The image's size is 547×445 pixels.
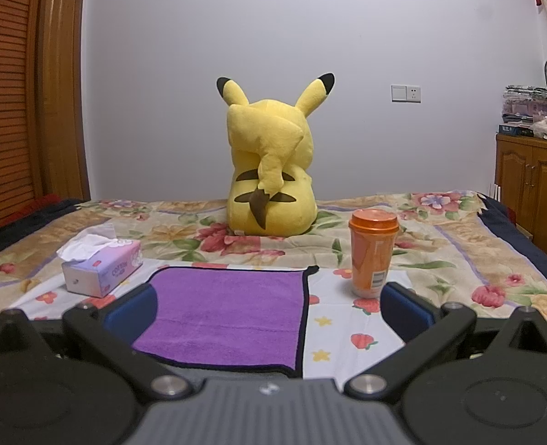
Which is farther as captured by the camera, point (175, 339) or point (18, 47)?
point (18, 47)

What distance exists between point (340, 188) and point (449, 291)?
1.36m

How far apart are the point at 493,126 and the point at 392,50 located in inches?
29.75

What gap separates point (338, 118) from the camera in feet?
5.79

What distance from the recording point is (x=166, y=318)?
0.48 meters

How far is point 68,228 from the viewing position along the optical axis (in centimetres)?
86.6

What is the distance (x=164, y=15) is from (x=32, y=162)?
1.28 m

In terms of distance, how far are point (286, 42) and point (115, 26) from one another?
109.6 cm

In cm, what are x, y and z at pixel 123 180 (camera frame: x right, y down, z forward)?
(-95.7, -25.9, 200.1)

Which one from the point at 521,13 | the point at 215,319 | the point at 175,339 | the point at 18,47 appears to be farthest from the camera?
the point at 521,13

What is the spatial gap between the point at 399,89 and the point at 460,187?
0.68 m

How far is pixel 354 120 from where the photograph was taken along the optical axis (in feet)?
5.77

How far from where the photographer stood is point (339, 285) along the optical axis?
0.59 m

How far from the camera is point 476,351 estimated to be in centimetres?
8.0

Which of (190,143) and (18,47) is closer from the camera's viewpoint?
(18,47)

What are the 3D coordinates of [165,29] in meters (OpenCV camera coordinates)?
(-0.636, -1.130, 1.689)

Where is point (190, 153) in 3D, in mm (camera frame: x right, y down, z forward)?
(-479, -400, 1902)

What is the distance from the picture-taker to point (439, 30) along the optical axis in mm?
1533

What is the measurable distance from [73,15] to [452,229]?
2.35m

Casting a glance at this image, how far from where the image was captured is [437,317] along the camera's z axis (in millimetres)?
89

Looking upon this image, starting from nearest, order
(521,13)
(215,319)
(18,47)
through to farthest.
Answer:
(215,319) < (18,47) < (521,13)

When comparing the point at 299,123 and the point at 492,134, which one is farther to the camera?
the point at 492,134

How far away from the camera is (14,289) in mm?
545
